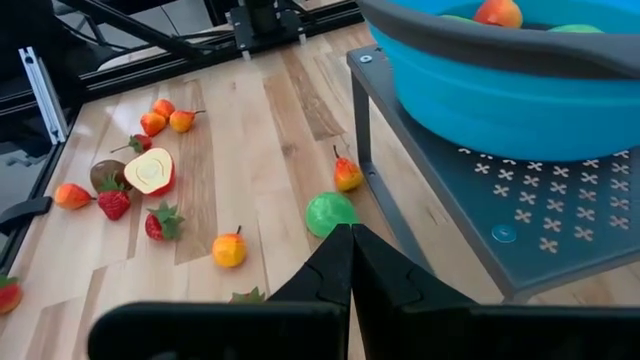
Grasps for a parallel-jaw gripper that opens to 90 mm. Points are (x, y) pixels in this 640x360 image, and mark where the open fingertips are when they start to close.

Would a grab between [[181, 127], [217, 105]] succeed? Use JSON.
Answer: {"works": false, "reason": "finger_hits_object"}

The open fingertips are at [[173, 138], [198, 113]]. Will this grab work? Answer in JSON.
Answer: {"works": true}

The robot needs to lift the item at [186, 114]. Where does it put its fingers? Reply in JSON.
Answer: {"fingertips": [[166, 137], [205, 114]]}

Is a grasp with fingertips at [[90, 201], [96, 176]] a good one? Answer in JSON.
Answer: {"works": false, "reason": "slips"}

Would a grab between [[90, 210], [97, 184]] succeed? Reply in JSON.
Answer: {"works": false, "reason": "slips"}

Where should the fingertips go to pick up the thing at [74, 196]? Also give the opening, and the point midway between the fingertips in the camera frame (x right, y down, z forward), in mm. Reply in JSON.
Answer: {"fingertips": [[83, 210], [86, 187]], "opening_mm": 43, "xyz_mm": [-293, 20, 400]}

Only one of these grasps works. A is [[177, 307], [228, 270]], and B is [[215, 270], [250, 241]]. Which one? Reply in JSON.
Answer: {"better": "B", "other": "finger_hits_object"}

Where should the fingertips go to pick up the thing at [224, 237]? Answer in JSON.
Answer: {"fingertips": [[210, 273], [256, 239]]}

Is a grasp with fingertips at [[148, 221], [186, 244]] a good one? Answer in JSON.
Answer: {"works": true}

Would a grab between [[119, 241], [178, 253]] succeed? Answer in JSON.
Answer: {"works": false, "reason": "slips"}

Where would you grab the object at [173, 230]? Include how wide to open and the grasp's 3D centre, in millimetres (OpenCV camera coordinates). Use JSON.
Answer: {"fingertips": [[142, 222], [200, 232]], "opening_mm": 77, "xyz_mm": [-161, 48, 345]}

